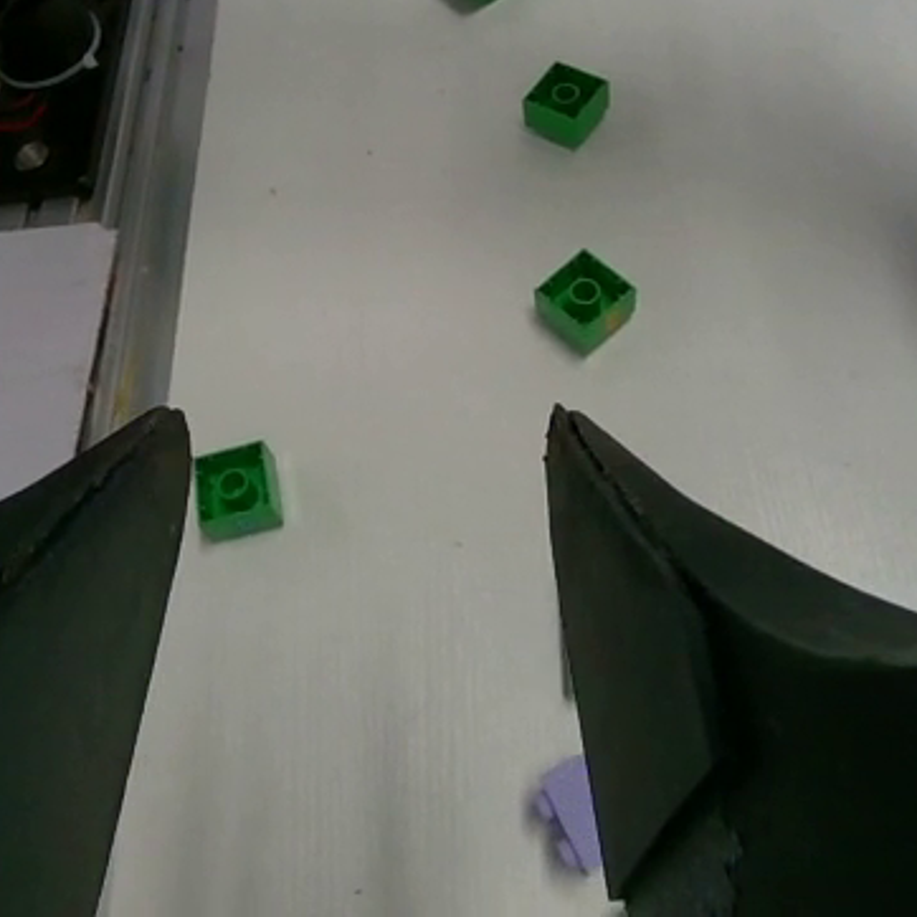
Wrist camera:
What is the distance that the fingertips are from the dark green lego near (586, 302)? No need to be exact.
294 millimetres.
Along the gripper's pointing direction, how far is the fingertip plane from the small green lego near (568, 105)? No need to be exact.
314 millimetres.
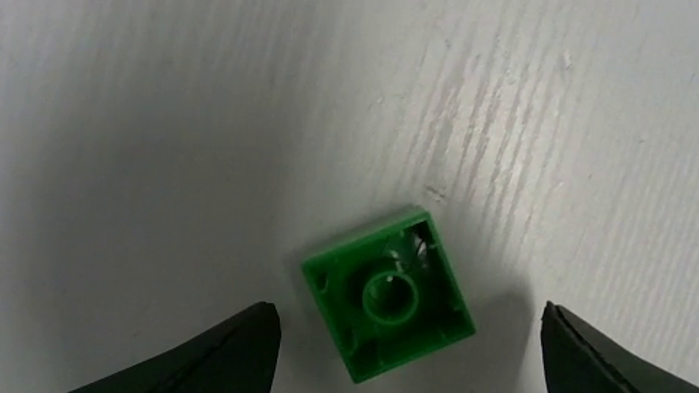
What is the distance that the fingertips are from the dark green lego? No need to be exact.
18 millimetres.
